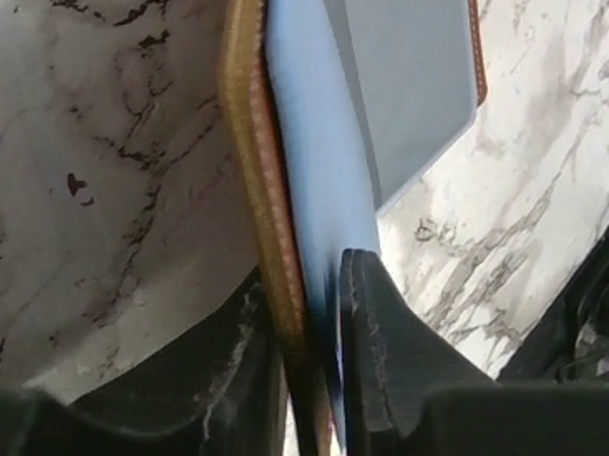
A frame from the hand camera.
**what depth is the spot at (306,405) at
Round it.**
12 cm.

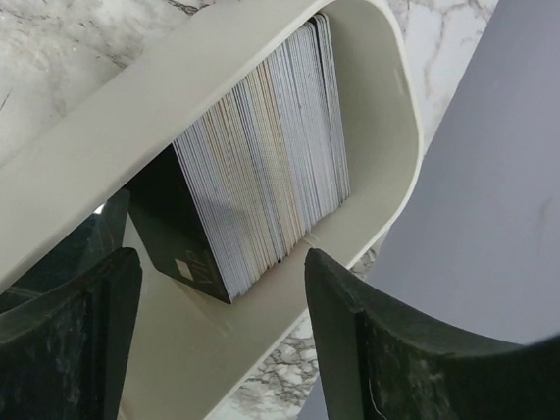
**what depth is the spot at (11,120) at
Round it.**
15 cm.

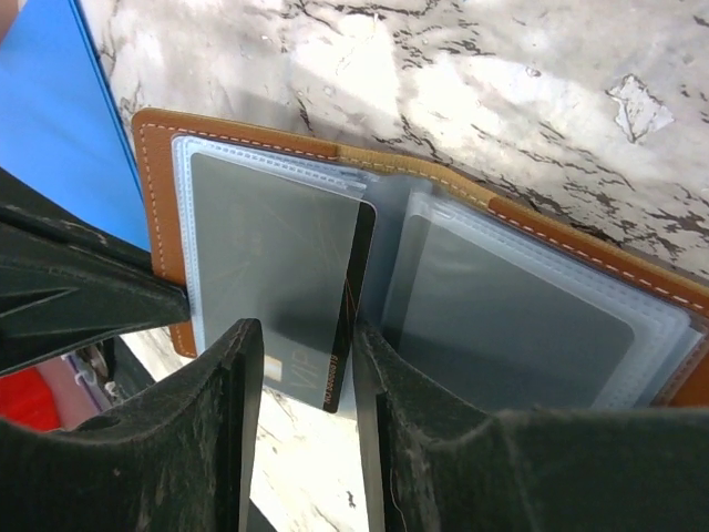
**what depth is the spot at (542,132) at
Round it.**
10 cm.

